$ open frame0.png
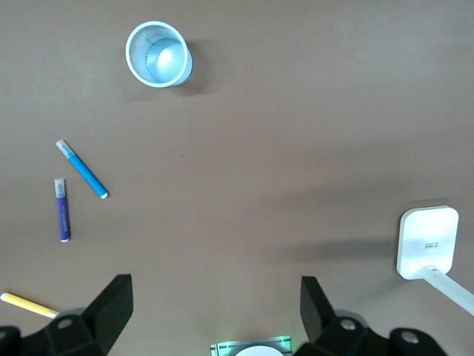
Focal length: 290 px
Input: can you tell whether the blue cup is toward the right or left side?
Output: left
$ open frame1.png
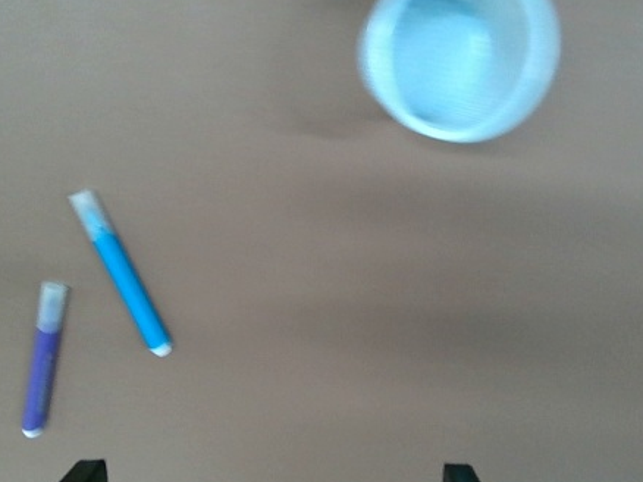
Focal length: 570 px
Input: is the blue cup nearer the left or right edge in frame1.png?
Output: right
